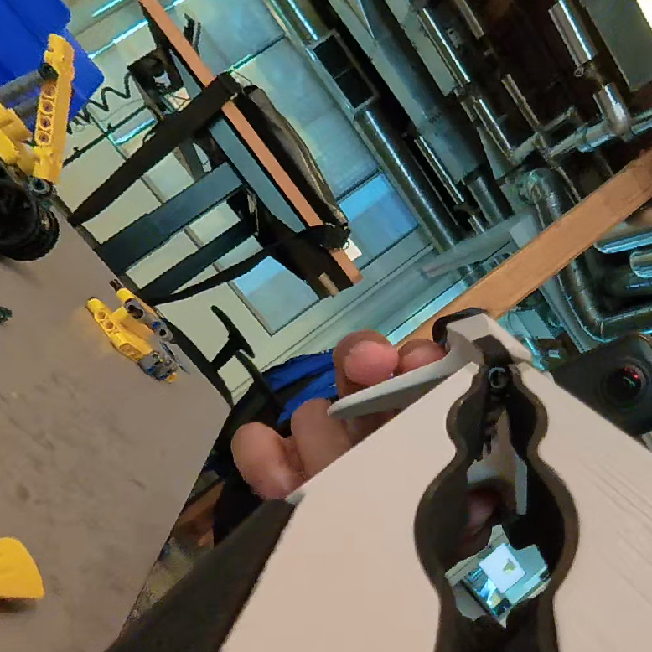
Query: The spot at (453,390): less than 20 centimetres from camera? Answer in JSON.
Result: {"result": true}
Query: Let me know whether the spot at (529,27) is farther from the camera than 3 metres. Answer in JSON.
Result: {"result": true}
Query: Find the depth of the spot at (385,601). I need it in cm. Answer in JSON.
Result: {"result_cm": 7.6}
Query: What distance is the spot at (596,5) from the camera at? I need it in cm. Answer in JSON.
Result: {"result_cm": 272.4}
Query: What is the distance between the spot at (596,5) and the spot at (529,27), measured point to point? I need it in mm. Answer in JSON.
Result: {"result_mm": 1570}
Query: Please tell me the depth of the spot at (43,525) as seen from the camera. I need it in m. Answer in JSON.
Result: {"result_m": 0.191}
